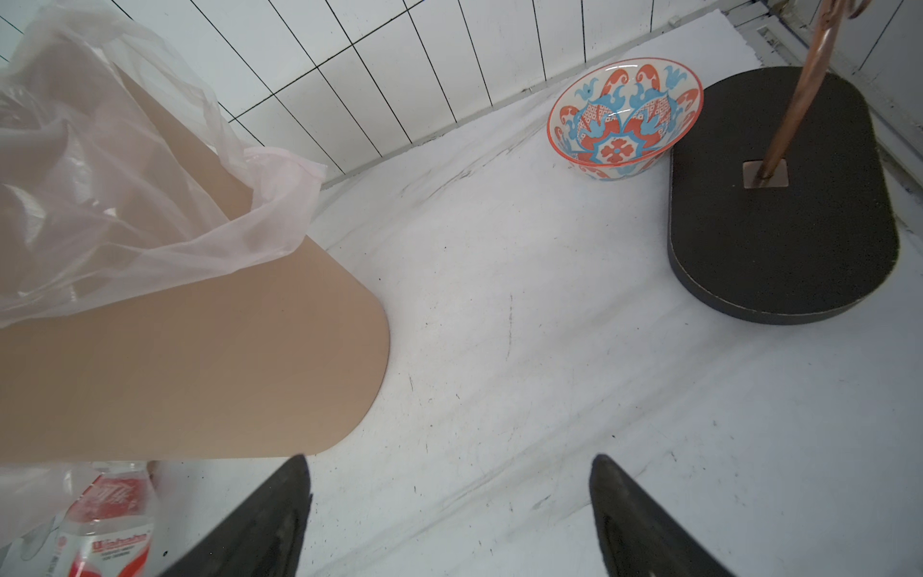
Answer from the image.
Input: What is the forward (approach-axis) distance from the jaw tips to the patterned bowl at (617, 125)?
Output: about 316 mm
Input: What planar nudge makes the fingers point straight at the patterned bowl at (617, 125)?
Output: 172 mm right, then 79 mm up
